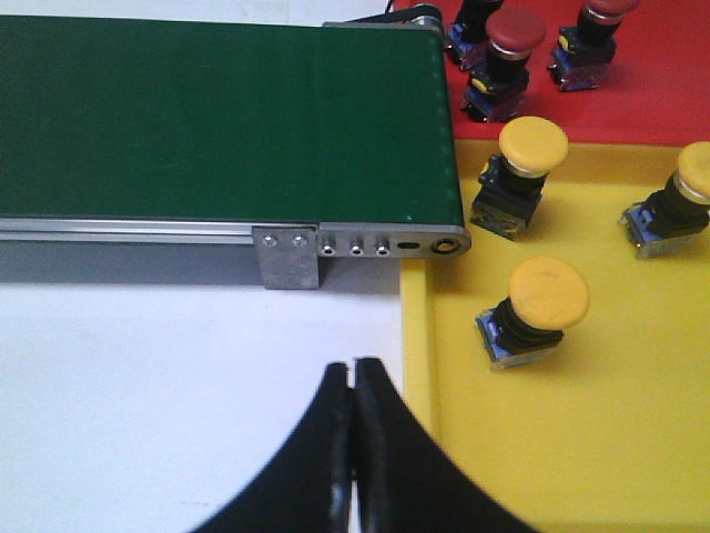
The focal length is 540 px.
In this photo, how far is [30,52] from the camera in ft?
1.082

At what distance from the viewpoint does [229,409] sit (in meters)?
0.300

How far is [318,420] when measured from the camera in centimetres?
8.8

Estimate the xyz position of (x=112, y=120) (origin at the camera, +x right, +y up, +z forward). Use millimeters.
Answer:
(-134, 74, 308)

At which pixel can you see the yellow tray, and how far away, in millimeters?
(621, 445), 296 millimeters

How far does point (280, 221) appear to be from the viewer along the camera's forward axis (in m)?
0.281

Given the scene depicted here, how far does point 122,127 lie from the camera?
1.005 ft

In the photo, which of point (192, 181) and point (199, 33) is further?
point (199, 33)

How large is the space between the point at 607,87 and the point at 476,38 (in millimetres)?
112

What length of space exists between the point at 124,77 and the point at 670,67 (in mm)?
412

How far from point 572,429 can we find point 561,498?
37mm

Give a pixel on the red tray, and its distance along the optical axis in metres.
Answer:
[666, 90], 0.431 metres

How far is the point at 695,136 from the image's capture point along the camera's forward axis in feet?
1.214

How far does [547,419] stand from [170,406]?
20.7 centimetres

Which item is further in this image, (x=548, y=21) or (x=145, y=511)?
(x=548, y=21)

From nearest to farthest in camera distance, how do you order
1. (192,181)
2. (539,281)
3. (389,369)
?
(539,281), (192,181), (389,369)

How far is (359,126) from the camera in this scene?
31.4 centimetres

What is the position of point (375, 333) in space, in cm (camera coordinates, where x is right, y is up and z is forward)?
(1.4, -4.8, 32.5)

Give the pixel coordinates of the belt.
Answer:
(223, 111)

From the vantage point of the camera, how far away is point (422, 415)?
27.5 cm
